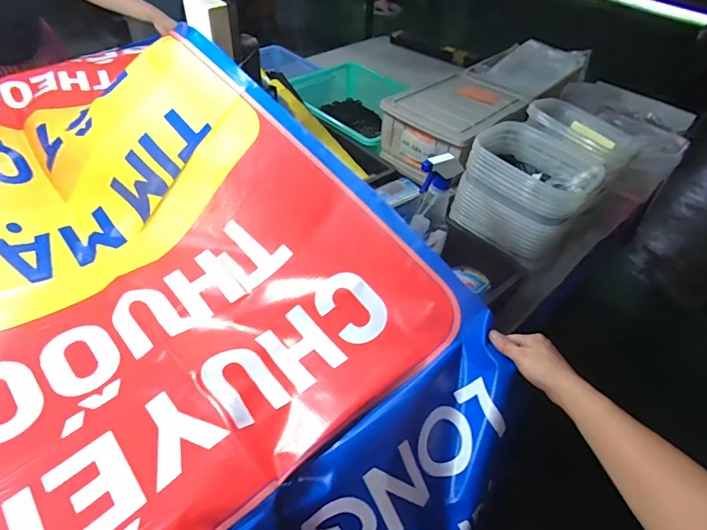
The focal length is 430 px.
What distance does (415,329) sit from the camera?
0.63 meters

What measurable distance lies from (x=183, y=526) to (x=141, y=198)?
52.8cm

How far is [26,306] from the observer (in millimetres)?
650

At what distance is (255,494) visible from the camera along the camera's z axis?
459mm

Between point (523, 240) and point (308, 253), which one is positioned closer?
point (308, 253)

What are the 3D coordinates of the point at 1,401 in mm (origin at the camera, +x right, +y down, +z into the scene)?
(-444, 172, 541)

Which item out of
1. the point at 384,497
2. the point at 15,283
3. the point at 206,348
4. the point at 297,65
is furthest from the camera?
the point at 297,65

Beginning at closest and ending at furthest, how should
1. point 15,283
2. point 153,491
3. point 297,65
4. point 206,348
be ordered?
point 153,491 < point 206,348 < point 15,283 < point 297,65

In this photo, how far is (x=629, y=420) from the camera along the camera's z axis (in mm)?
430

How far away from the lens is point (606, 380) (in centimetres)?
177.5

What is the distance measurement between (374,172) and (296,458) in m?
0.65

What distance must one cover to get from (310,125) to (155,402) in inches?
28.11

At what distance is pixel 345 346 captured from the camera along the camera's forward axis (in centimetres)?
62.6

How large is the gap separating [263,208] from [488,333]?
39.0 cm

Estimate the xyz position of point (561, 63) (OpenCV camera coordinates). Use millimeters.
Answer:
(597, -577, 1230)

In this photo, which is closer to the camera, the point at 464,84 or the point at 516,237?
the point at 516,237

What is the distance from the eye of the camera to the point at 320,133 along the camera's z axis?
3.316 ft

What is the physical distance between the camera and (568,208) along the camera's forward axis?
701 millimetres

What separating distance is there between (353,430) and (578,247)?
69.3 cm

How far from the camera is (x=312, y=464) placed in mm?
504

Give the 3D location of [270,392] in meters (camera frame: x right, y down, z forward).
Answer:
(-0.108, 0.166, 0.560)

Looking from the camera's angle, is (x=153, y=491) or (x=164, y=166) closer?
(x=153, y=491)

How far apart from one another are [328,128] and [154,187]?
47.5 centimetres
